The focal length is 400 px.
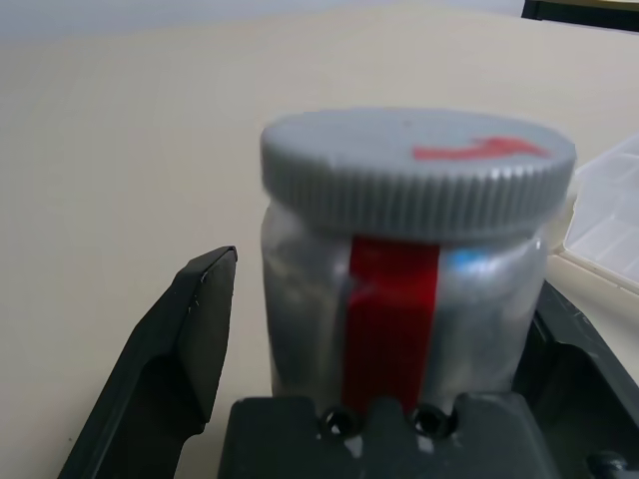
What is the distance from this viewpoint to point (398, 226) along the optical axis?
0.07 m

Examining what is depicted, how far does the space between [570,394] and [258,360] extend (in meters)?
0.13

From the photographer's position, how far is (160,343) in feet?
0.26

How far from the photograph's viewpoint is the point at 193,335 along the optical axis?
0.09m

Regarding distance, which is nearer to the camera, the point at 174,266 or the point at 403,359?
the point at 403,359

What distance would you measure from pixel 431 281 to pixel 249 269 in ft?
0.54

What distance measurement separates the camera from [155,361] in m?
0.08

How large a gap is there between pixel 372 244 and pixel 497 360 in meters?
0.04

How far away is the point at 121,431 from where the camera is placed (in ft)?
0.21

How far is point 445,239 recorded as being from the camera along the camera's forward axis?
69mm

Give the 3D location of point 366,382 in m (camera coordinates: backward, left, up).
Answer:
(-0.077, -0.009, -0.028)

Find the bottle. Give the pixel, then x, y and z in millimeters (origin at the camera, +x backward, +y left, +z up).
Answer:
[414, 289], at (-70, -17, -9)

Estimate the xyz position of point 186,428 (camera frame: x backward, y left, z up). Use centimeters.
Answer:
(-8.7, 3.0, -4.2)

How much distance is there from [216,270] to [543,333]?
7.9 cm

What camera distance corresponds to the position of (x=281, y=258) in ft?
0.26

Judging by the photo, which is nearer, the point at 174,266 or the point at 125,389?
the point at 125,389

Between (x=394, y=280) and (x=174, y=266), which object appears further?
(x=174, y=266)

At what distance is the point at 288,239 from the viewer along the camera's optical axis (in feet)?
0.26
